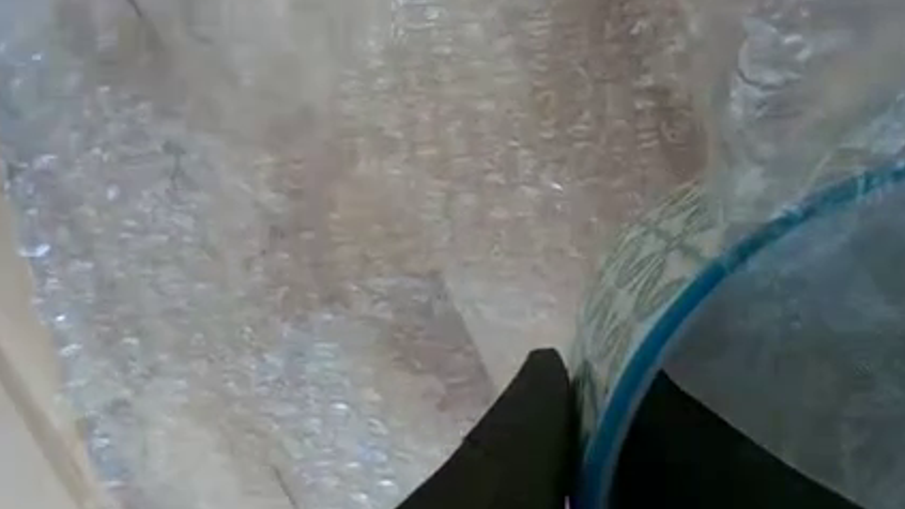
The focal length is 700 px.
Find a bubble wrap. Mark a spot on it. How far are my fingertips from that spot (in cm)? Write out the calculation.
Where the fingertips would meet: at (592, 386), depth: about 10.9 cm
Bubble wrap: at (336, 161), depth: about 19.5 cm
Forward = object depth - fingertip depth = 19.5 - 10.9 = 8.6 cm
Right of the fingertips: about -6.3 cm
Down from the fingertips: about -4.8 cm
Distance = sqrt(forward^2 + right^2 + down^2) = sqrt(8.6^2 + (-6.3)^2 + (-4.8)^2) = 11.7 cm
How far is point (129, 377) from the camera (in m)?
0.209
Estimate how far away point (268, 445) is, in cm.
21.3
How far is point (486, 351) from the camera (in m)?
0.204
